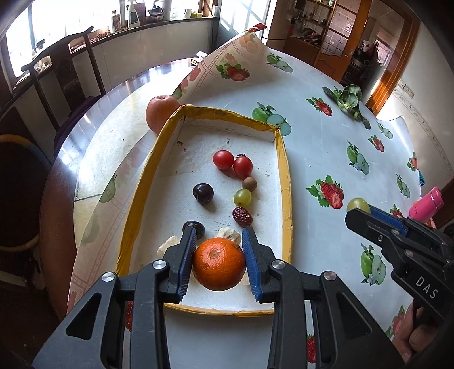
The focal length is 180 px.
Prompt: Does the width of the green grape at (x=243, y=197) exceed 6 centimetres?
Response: No.

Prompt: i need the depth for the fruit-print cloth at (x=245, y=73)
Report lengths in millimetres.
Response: 391 millimetres.

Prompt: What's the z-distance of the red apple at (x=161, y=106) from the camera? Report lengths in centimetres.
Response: 26.6 centimetres.

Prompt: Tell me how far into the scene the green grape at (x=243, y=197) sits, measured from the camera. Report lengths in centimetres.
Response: 23.3 centimetres.

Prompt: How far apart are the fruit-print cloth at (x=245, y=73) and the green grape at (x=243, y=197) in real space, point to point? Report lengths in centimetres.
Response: 35.4 centimetres.

